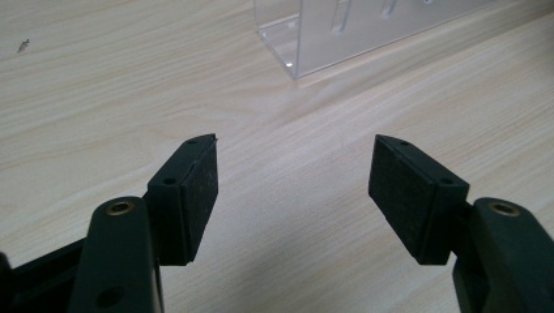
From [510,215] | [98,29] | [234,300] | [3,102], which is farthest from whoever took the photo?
[98,29]

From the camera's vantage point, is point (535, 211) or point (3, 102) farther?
point (3, 102)

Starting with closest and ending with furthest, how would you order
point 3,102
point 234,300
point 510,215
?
point 510,215 < point 234,300 < point 3,102

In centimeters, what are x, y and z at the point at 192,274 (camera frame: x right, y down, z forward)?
(-4.0, 5.5, 13.2)

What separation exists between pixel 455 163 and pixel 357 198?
6.3cm

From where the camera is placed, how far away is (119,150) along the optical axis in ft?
0.55

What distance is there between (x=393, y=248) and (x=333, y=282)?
0.112 feet

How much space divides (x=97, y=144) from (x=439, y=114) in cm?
21.5

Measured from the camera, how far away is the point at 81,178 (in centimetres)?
15.8

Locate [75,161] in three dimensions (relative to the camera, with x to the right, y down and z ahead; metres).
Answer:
(-0.118, 0.003, 0.164)

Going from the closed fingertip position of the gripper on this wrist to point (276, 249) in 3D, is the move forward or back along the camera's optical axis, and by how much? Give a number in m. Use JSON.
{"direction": "forward", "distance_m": 0.031}

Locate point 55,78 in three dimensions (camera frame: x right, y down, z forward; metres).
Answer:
(-0.157, -0.055, 0.199)

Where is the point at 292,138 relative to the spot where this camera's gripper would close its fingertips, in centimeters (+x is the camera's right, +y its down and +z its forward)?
(0.4, -0.6, 6.5)

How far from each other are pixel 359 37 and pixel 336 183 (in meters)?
0.11

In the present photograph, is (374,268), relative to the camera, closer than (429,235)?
No

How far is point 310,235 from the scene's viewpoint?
0.14 meters

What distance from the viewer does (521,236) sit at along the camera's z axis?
2.38 inches

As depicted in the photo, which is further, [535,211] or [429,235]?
[535,211]

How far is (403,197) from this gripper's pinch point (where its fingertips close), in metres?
0.04

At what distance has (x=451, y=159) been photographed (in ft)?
0.54

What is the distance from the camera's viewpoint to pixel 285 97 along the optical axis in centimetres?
19.0

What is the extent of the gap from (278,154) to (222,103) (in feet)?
0.18

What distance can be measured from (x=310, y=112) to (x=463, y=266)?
0.419 ft

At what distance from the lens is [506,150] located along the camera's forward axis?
0.17 metres

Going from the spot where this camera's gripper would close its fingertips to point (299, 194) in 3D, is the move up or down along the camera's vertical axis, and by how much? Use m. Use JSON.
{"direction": "down", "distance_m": 0.025}

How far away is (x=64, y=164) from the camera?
0.16 meters

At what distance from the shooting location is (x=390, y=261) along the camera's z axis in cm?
13.4
